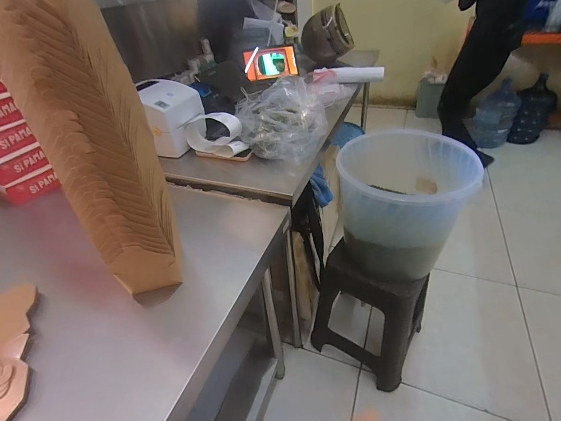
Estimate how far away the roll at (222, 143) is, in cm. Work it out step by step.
Opposite edges: (188, 145), (247, 145)
Physical size ≈ 16.9 cm
Apparent size = 247 - 188 = 59 px
Focal length ≈ 290 px
Depth = focal length * physical size / apparent size = 290 * 16.9 / 59 = 83.1 cm
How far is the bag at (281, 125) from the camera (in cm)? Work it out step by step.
Opposite edges: (235, 114), (326, 115)
Physical size ≈ 27.0 cm
Apparent size = sqrt((326 - 235)^2 + (115 - 114)^2) = 91 px
Depth = focal length * physical size / apparent size = 290 * 27.0 / 91 = 86.0 cm
